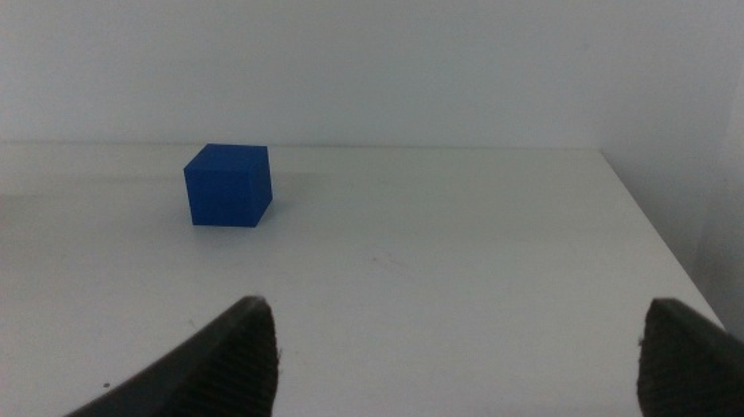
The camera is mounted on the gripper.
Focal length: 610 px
[request] Does the end effector need a leftward or rightward shift to align with the blue cube?
[reply] Left.
[request] Along the line the hand is pointing, how far ahead of the fingertips does the blue cube lie, in inches?
[reply] 13.6 in.
